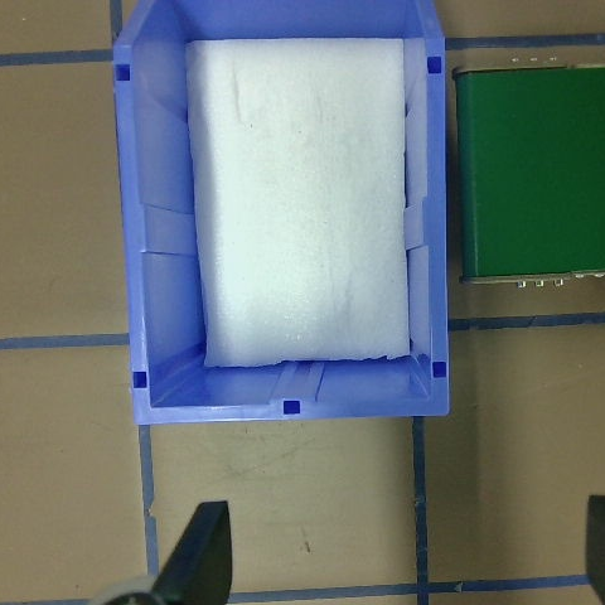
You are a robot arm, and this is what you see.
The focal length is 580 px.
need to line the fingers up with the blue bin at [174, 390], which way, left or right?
left
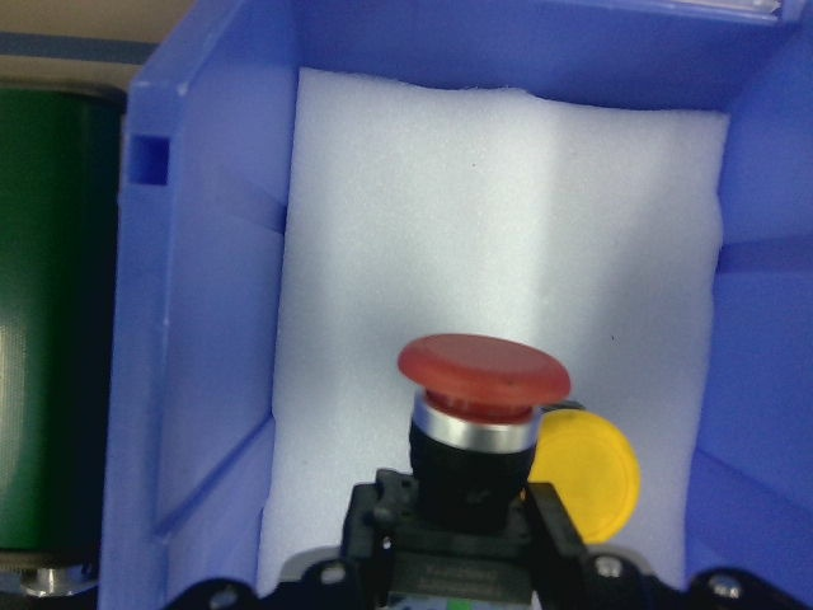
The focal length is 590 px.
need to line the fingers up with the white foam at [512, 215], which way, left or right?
right
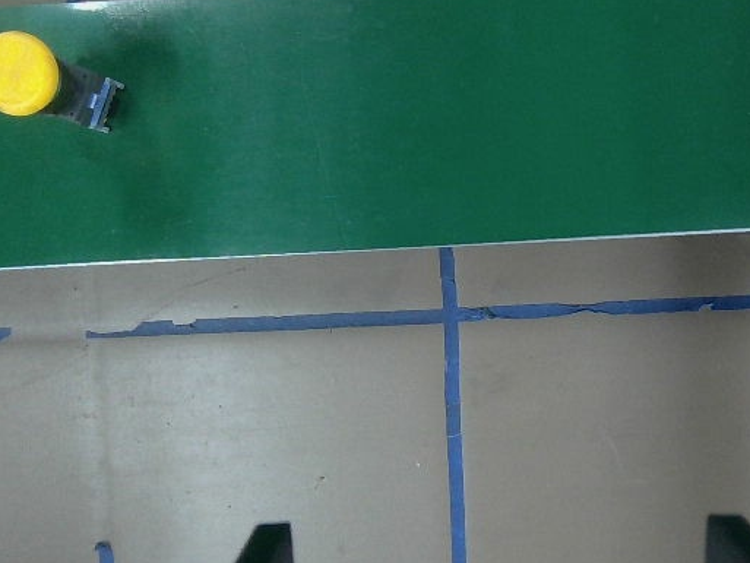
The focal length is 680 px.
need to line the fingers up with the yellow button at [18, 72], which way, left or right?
left
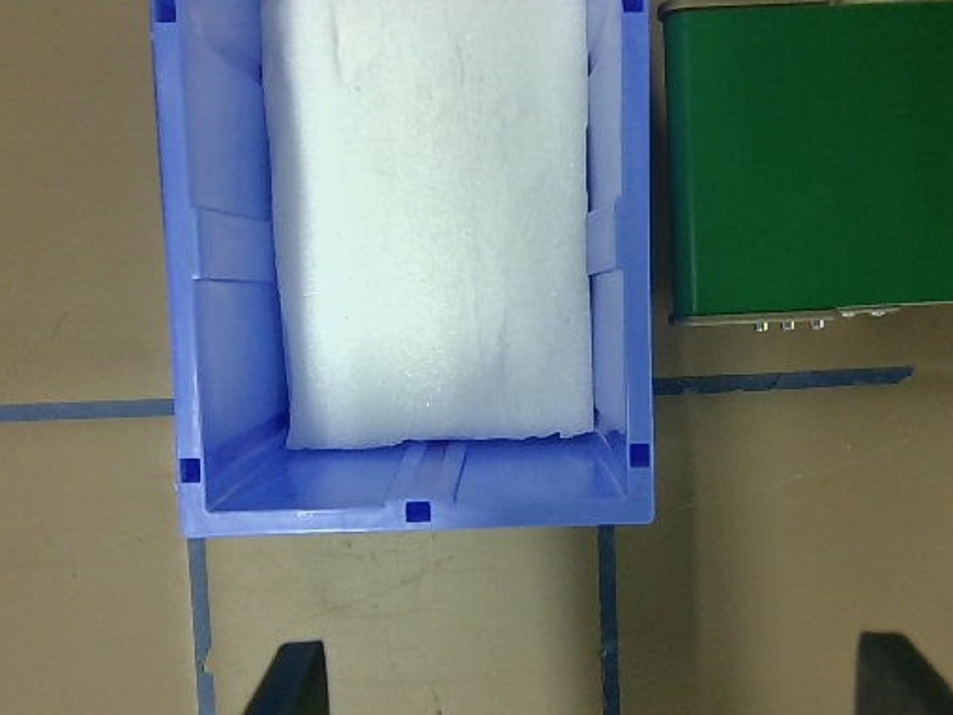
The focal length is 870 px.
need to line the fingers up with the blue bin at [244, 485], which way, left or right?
left
